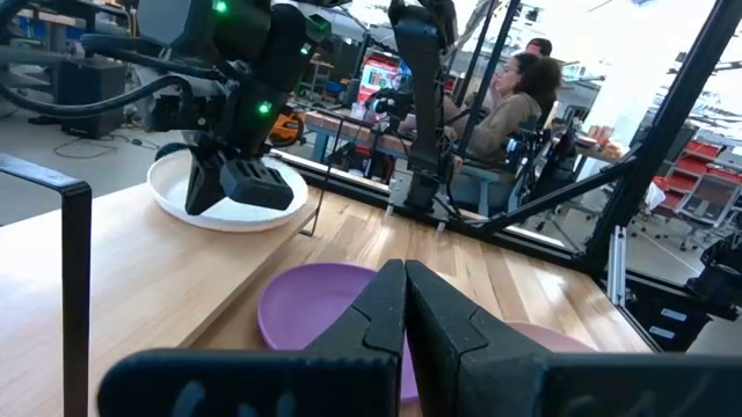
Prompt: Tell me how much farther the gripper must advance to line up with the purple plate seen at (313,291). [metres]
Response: Around 0.261 metres to go.

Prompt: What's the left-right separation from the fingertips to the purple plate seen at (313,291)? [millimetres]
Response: I'd say 77 millimetres left.

